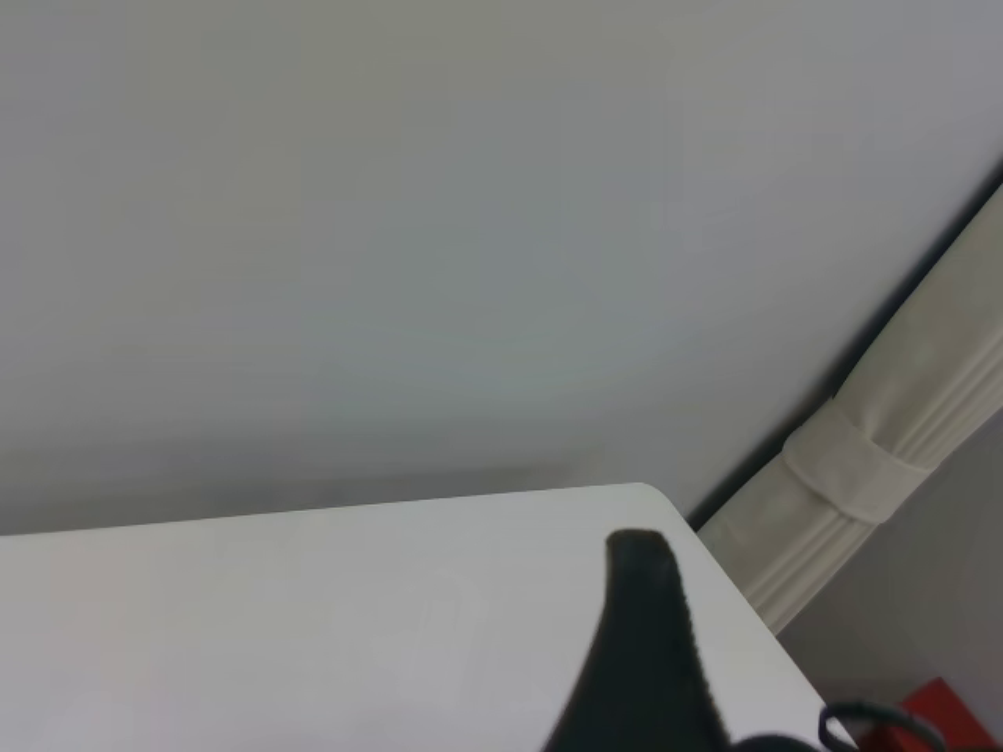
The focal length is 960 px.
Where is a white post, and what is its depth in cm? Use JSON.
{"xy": [876, 455], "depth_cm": 117.6}
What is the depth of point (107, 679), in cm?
50.0
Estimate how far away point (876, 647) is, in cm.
144.4
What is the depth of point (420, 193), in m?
0.624
